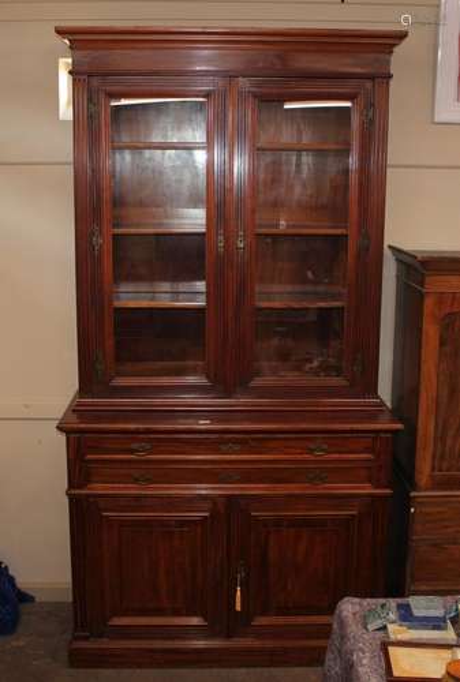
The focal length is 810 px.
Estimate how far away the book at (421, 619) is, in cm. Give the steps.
Opposite edges: (396, 611), (447, 623)
Real size ≈ 13.8 cm
Size in the image = √((447 − 396)² + (623 − 611)²) = 52 px
Distance = focal length × real size / size in the image = 810 × 13.8 / 52 = 215.0 cm
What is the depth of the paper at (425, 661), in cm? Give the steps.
Opposite edges: (387, 650), (455, 652)
Real size ≈ 16.5 cm
Size in the image = √((455 − 387)² + (652 − 650)²) = 68 px
Distance = focal length × real size / size in the image = 810 × 16.5 / 68 = 196.5 cm
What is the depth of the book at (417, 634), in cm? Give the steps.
Opposite edges: (387, 633), (456, 634)
Real size ≈ 17.7 cm
Size in the image = √((456 − 387)² + (634 − 633)²) = 69 px
Distance = focal length × real size / size in the image = 810 × 17.7 / 69 = 207.8 cm
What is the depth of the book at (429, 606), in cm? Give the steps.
Opposite edges: (410, 606), (444, 606)
Real size ≈ 9.4 cm
Size in the image = 444 − 410 = 34 px
Distance = focal length × real size / size in the image = 810 × 9.4 / 34 = 223.9 cm
